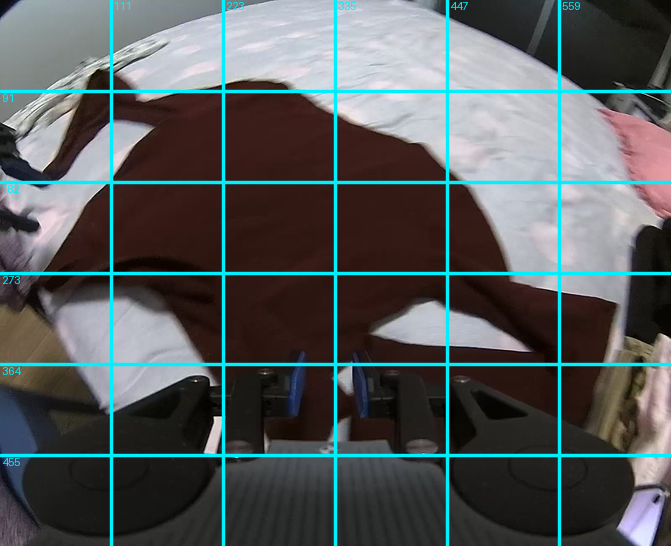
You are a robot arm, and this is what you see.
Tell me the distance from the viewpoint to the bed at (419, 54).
0.597 metres
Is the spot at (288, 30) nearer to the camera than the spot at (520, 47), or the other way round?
the spot at (288, 30)
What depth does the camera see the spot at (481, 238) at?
0.294 metres
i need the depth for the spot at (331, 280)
0.260 metres
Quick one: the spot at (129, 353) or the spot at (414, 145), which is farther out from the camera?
the spot at (414, 145)
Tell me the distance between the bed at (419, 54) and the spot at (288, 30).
0.348 metres
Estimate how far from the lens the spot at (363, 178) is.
0.318 metres
